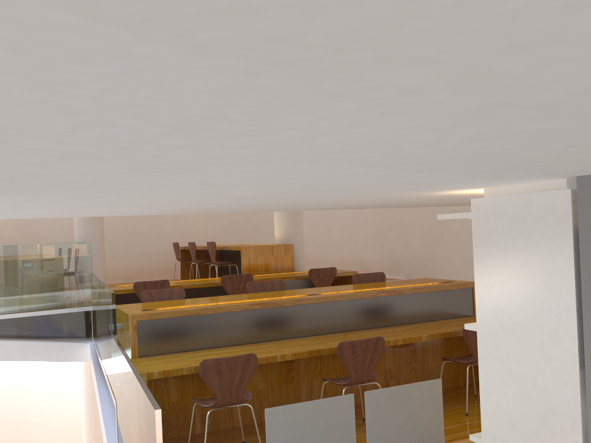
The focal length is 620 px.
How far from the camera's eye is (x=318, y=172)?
1069 millimetres

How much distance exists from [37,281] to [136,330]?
315 cm

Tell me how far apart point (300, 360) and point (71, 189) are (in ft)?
12.8

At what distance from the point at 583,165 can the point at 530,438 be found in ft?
2.64

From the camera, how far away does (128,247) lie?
435 inches

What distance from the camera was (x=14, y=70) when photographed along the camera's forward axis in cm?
36

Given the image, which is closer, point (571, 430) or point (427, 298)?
point (571, 430)

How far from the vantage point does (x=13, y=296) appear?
682 cm

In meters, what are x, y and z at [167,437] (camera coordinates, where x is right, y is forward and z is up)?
(-0.92, 4.40, -1.56)

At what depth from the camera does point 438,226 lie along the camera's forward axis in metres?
8.41

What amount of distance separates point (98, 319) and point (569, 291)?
5278mm

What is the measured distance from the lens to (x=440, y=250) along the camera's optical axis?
330 inches

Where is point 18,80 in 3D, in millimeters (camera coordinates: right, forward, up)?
(-172, 381, 88)

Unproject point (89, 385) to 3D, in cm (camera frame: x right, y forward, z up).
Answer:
(-300, 890, -240)

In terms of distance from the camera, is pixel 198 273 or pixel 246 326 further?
pixel 198 273

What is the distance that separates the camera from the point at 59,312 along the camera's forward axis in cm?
705

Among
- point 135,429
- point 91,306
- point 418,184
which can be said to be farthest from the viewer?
point 91,306

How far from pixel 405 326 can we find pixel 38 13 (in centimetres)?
522

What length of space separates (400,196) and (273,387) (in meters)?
3.11

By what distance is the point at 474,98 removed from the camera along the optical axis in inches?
19.9

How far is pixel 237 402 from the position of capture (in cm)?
389

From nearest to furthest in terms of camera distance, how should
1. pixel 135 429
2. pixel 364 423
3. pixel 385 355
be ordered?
pixel 135 429
pixel 364 423
pixel 385 355

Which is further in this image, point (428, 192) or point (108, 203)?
point (428, 192)
